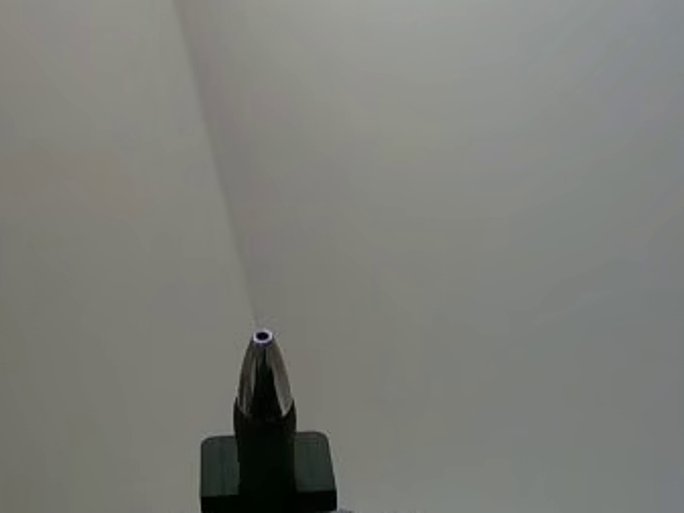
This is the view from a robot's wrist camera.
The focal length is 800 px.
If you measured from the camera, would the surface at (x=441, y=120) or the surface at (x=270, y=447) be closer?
the surface at (x=270, y=447)
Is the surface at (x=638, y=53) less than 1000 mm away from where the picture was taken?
yes
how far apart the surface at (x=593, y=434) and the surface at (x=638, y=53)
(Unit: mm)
282 mm
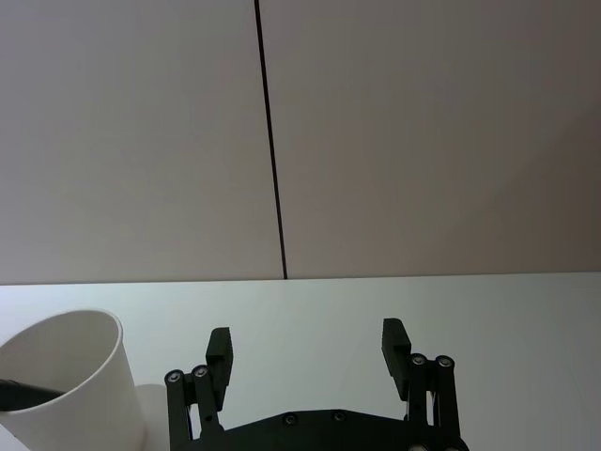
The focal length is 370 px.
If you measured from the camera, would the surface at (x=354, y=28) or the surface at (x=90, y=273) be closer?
the surface at (x=354, y=28)
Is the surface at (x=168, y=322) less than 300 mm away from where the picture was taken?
no
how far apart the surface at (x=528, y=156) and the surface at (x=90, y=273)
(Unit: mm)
559 mm
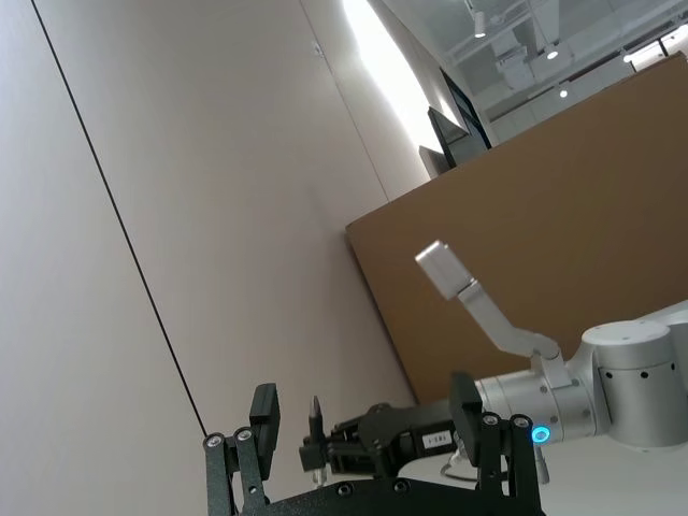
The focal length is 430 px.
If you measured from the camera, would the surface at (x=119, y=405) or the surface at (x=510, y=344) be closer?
the surface at (x=510, y=344)
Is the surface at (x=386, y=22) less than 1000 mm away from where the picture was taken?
no
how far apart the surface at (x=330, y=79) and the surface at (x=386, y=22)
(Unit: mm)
1122 mm
